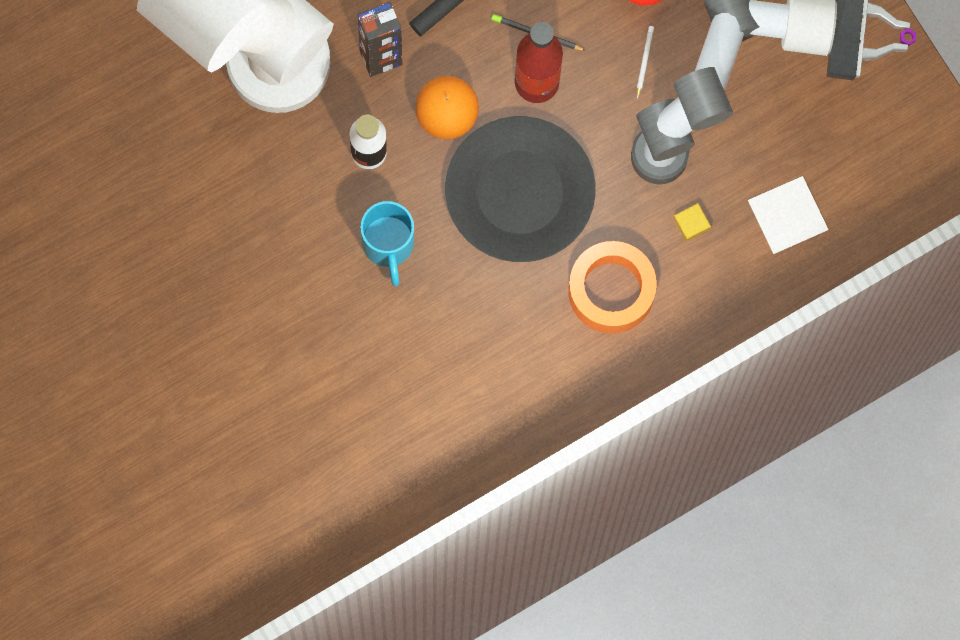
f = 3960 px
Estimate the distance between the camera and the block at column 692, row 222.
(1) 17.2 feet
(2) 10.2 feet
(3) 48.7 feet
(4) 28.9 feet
1
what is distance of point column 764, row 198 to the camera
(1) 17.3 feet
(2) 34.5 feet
1
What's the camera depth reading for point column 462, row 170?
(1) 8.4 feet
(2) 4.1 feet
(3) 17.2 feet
3
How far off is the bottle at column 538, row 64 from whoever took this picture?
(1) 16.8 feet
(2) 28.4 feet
1
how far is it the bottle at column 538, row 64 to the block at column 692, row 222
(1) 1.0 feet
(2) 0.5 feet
1
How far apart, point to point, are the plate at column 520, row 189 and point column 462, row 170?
0.3 feet
